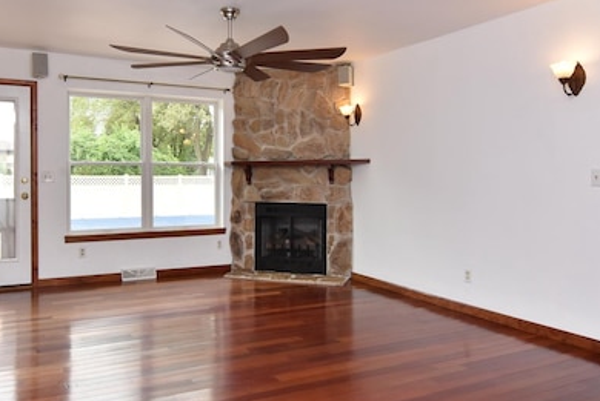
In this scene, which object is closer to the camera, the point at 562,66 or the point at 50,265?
the point at 562,66

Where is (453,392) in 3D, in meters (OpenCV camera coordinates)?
(0.83, 1.06, 3.10)

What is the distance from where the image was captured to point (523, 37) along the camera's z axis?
4.35 m

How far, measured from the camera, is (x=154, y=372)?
10.5 feet

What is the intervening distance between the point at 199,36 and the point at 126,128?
5.59 ft

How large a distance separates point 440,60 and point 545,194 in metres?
1.59

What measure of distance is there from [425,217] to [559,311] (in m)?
1.49

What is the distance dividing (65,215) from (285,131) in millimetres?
2664

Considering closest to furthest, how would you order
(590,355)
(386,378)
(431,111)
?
(386,378), (590,355), (431,111)

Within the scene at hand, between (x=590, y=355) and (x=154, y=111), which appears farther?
(x=154, y=111)

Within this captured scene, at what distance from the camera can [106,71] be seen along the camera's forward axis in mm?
5641

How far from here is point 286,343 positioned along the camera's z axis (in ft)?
12.7

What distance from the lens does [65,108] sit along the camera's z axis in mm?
5458

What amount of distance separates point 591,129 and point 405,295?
2.35 m

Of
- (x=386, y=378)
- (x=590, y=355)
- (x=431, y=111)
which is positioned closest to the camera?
(x=386, y=378)

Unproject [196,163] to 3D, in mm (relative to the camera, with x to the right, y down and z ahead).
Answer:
(-1260, -447, 6332)

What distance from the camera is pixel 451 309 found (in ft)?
16.4

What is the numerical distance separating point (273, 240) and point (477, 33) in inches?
125

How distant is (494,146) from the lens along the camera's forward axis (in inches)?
182

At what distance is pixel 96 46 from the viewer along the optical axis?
16.7ft

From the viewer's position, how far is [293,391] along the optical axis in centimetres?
301

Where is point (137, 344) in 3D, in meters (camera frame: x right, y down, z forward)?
(-1.14, 1.01, 3.68)

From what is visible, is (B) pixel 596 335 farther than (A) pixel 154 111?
No
